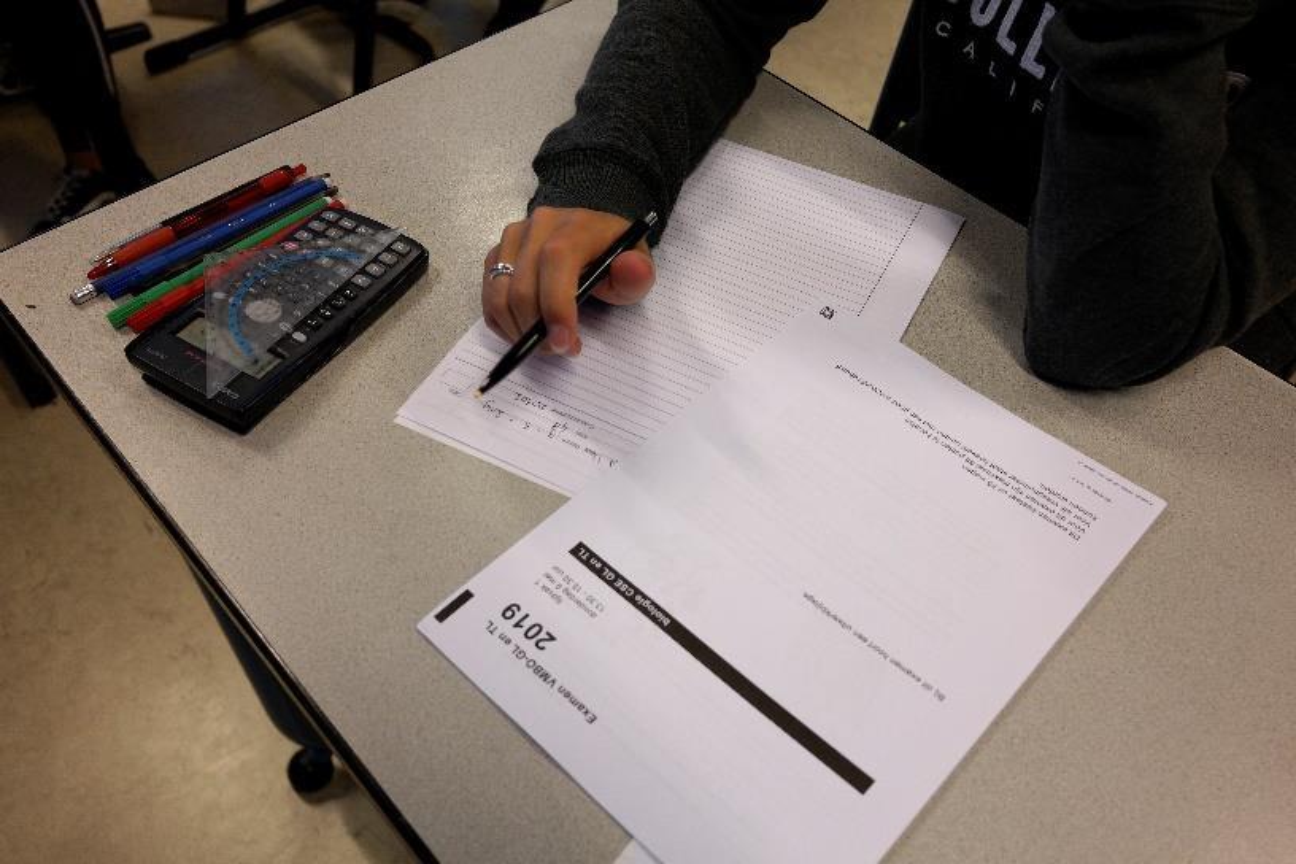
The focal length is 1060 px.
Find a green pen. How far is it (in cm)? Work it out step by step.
Position in the image: (199, 267)
Endpoints: (108, 320), (327, 199)
Apparent span = √((327 - 108)² + (320 - 199)²) = 250 px
Physical span ≈ 13.0 cm
Depth = focal length · physical span / apparent span = 1060 · 13.0 / 250 = 55.1 cm
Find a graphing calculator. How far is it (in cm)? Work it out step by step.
Position in the image: (278, 318)
Endpoints: (158, 388), (405, 235)
Apparent span = √((405 - 158)² + (388 - 235)²) = 291 px
Physical span ≈ 15.0 cm
Depth = focal length · physical span / apparent span = 1060 · 15.0 / 291 = 54.6 cm
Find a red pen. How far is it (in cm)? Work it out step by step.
Position in the image: (196, 219)
Endpoints: (86, 273), (304, 165)
Apparent span = √((304 - 86)² + (273 - 165)²) = 243 px
Physical span ≈ 13.3 cm
Depth = focal length · physical span / apparent span = 1060 · 13.3 / 243 = 58.0 cm
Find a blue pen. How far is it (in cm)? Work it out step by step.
Position in the image: (200, 242)
Endpoints: (73, 302), (327, 181)
Apparent span = √((327 - 73)² + (302 - 181)²) = 281 px
Physical span ≈ 15.1 cm
Depth = focal length · physical span / apparent span = 1060 · 15.1 / 281 = 57.0 cm
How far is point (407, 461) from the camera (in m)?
0.519
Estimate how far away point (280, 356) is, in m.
0.532
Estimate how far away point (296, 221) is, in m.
0.587
